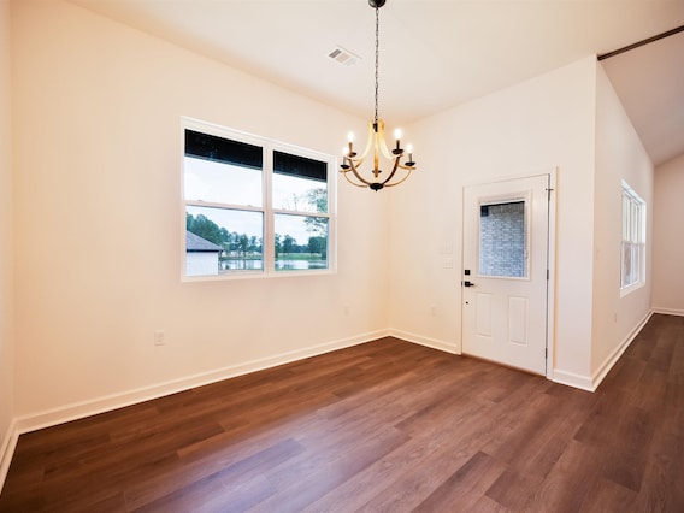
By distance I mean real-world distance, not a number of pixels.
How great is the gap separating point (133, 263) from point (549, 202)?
413cm

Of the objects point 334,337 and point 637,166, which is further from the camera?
point 637,166

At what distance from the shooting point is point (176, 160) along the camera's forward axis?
2.91 m

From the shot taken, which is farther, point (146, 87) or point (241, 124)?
point (241, 124)

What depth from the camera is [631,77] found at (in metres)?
3.49

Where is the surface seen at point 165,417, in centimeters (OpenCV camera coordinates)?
(-142, 129, 247)

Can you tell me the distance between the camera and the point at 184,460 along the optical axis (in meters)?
1.96

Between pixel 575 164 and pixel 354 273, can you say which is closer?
pixel 575 164

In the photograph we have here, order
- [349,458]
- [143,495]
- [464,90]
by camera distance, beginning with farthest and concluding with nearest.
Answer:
[464,90] > [349,458] > [143,495]

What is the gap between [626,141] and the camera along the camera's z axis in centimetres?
432

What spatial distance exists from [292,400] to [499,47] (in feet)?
12.4

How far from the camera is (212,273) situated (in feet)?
10.4

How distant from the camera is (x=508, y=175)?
3.63 meters

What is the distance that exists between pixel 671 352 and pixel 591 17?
14.3 feet

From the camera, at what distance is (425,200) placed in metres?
4.49

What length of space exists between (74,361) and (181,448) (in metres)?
1.18

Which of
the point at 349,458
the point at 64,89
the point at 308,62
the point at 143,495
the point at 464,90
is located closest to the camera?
the point at 143,495

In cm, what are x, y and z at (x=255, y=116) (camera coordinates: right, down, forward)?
(-96, -156, 342)

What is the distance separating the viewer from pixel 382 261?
4.84 meters

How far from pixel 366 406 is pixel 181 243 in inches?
89.4

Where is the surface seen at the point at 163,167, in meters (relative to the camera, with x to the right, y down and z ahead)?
(-1.66, -0.82, 2.84)

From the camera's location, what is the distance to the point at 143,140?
273cm

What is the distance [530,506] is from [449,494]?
1.32 feet
